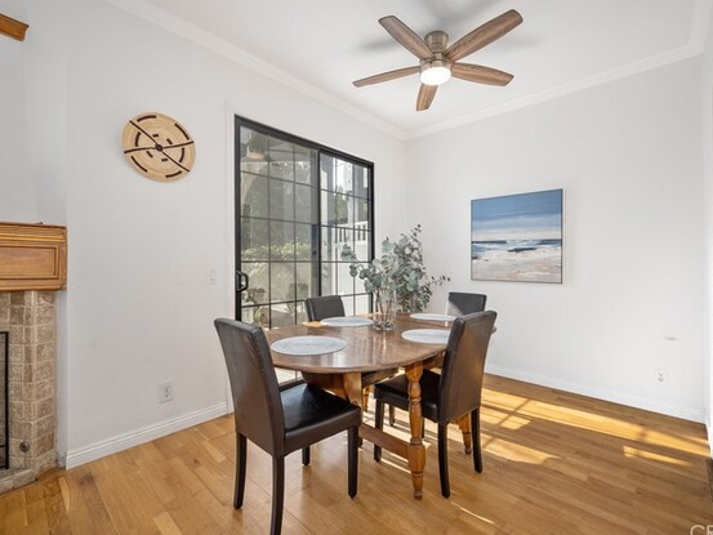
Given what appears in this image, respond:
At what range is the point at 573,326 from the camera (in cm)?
315

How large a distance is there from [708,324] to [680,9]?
2.02 metres

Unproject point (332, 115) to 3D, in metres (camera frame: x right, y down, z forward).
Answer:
(-0.24, -1.52, 3.54)

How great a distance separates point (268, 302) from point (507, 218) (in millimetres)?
2398

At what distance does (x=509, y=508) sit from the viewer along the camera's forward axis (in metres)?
1.66

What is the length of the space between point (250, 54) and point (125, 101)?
41.2 inches

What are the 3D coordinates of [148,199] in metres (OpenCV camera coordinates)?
(-1.34, -0.44, 2.32)

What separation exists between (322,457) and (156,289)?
1509 mm

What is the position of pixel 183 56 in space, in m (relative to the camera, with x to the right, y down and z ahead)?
(-1.20, -1.47, 2.48)

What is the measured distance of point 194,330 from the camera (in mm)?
2534

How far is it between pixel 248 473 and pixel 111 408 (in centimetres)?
95

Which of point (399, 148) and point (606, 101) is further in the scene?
point (399, 148)

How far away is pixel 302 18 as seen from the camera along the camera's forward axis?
2.35m

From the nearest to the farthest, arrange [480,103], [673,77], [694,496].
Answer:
1. [694,496]
2. [673,77]
3. [480,103]

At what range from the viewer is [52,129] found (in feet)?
6.65

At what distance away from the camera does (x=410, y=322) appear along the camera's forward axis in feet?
8.16

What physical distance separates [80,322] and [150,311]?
1.19 ft

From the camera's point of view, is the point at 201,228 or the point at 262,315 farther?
the point at 262,315

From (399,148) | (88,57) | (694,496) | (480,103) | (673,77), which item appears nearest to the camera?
(694,496)

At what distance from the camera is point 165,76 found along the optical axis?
94.5 inches

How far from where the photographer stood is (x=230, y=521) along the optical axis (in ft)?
5.24

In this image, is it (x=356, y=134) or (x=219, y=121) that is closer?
(x=219, y=121)

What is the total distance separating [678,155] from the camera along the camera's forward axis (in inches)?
103
